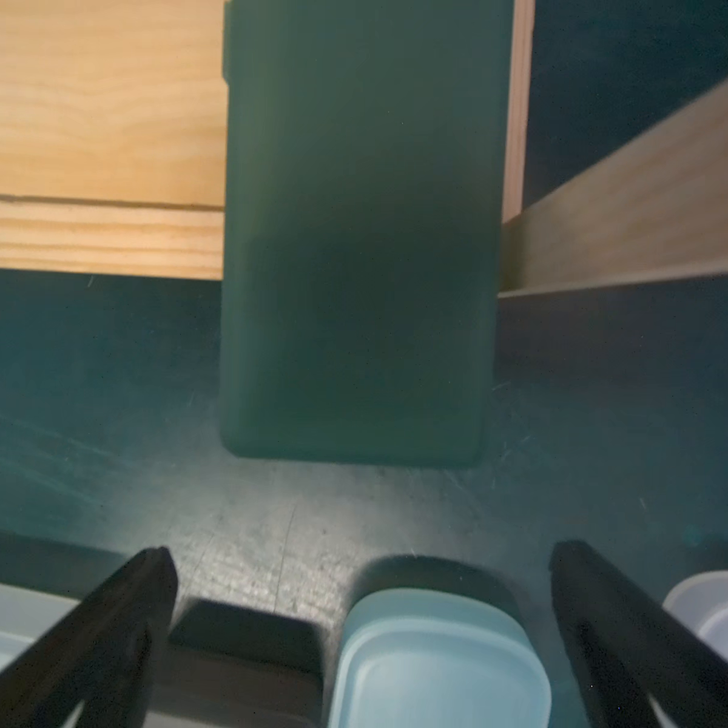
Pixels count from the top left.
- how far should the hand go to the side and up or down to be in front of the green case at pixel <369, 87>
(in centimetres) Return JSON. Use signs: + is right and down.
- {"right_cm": 0.3, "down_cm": -9.6}
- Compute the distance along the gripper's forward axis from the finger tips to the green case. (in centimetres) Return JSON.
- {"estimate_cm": 5.3}
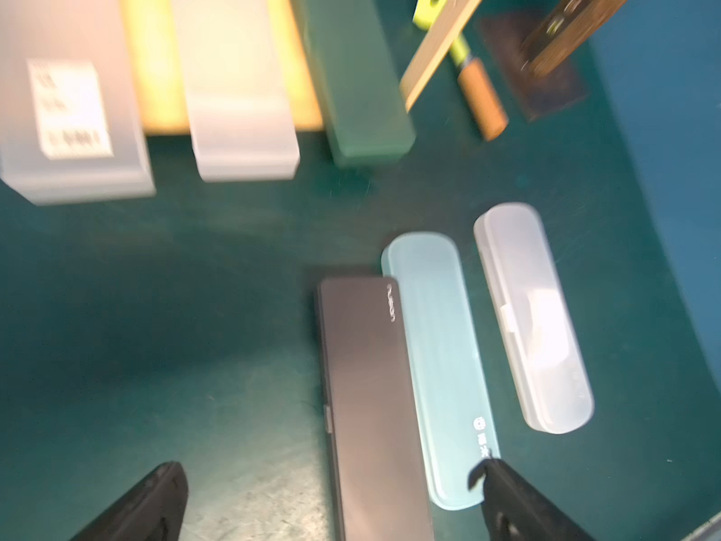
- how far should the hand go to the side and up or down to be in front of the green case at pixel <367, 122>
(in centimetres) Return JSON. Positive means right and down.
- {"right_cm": 2.6, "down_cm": -8.7}
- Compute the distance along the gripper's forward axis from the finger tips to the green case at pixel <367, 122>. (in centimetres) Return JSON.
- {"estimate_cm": 20.8}
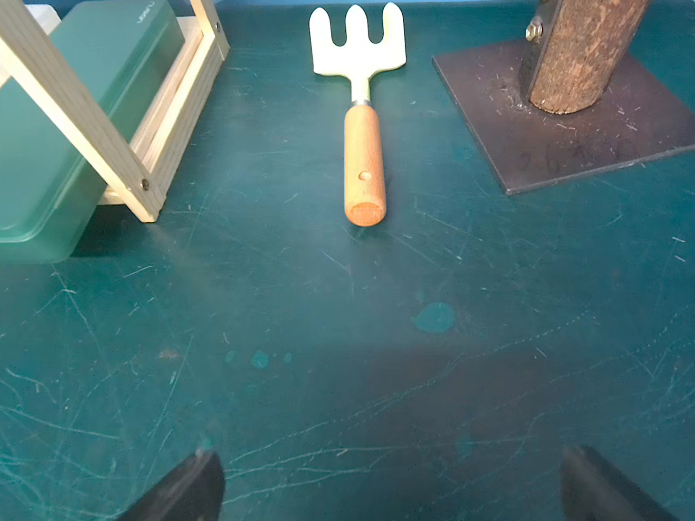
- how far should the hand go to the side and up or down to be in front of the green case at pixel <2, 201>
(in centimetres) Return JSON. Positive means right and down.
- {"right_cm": -18.4, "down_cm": -3.8}
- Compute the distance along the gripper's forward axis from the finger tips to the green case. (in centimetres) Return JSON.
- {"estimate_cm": 10.5}
